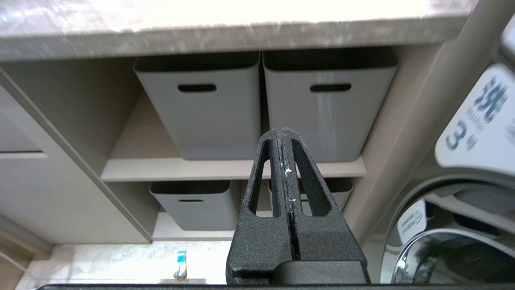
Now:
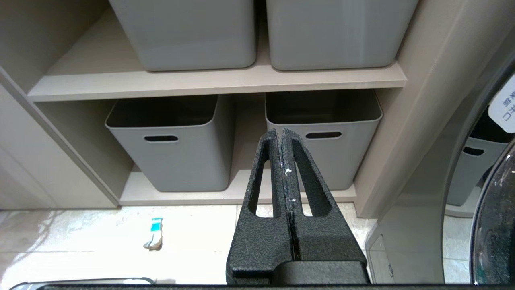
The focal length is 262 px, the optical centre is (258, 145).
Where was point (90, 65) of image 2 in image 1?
[140, 150]
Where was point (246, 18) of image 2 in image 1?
[256, 135]
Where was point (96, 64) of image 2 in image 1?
[145, 149]
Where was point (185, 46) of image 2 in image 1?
[213, 148]
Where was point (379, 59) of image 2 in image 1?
[347, 157]
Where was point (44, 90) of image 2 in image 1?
[111, 173]
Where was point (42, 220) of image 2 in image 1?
[91, 252]
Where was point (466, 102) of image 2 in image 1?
[393, 207]
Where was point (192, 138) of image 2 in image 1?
[214, 200]
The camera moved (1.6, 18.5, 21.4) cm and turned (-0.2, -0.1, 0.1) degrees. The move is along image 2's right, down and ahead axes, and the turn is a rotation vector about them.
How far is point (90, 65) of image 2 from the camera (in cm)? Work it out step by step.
Match in image 1: (140, 150)
Lens distortion: small
Corrected for the turn = (140, 150) rotated by (0.2, 0.1, -0.1) degrees = (141, 149)
Disparity in y = 149 - 65 = 84 px
Pixels from centre = 149 - 145 = 4 px
Depth = (focal length * move down - pixels from centre * move ahead) / disparity = (262 * 18.5 - 4 * 21.4) / 84 = (4847 - 85.6) / 84 = 4761.4 / 84 = 56.7 cm
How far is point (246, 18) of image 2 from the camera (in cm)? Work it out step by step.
Match in image 1: (256, 135)
Lens distortion: small
Corrected for the turn = (256, 135) rotated by (0.2, 0.1, -0.1) degrees = (256, 134)
Disparity in y = 134 - 18 = 116 px
Pixels from centre = 134 - 145 = -11 px
Depth = (focal length * move down - pixels from centre * move ahead) / disparity = (262 * 18.5 - (-11) * 21.4) / 116 = (4847 - (-235.4)) / 116 = 5082.4 / 116 = 43.8 cm
